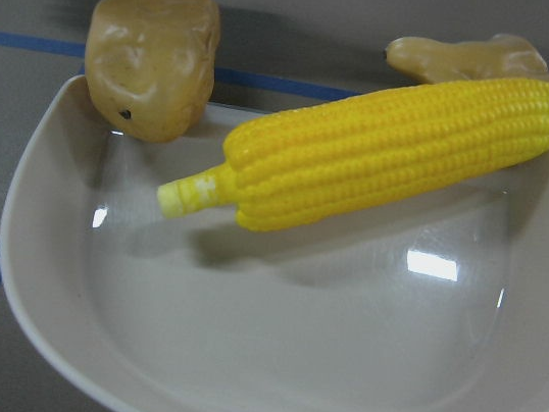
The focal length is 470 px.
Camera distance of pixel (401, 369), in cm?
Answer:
It's 19.4 cm away.
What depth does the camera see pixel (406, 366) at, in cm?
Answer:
Roughly 19.5 cm.
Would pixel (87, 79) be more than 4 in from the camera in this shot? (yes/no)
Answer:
yes
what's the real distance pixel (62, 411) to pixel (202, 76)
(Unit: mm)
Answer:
Estimated: 146 mm.
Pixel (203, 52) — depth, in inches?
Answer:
Pixel (203, 52) sits about 8.1 in away.
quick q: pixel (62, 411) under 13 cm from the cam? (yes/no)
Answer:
no
